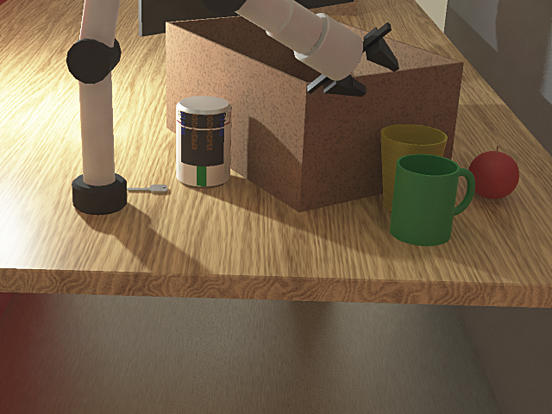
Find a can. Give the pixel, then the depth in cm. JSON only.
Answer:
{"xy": [203, 141], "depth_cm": 116.7}

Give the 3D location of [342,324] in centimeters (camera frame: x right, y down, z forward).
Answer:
(18.2, 32.0, 241.0)

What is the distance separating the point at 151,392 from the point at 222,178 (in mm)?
1034

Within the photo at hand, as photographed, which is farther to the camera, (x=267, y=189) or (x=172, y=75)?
(x=172, y=75)

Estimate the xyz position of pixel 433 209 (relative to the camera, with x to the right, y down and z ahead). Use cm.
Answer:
(18.5, 0.3, 104.2)

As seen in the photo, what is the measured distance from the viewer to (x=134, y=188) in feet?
3.87

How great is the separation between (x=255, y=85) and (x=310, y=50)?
21.3cm

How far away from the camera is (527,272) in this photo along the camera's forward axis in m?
1.01

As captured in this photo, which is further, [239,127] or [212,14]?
[212,14]

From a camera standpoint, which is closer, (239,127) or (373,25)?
(239,127)

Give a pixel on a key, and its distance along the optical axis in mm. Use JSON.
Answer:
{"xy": [151, 189], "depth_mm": 1177}

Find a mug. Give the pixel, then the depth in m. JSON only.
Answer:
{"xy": [427, 198], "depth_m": 1.036}

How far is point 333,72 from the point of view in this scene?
3.237ft

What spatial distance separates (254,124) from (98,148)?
0.22m

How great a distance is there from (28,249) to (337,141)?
402mm

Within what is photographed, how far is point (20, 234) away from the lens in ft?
3.42

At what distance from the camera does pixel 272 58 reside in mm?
1485

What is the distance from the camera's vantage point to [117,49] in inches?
41.92

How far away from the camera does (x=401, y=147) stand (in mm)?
1100

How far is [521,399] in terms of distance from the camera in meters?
1.93
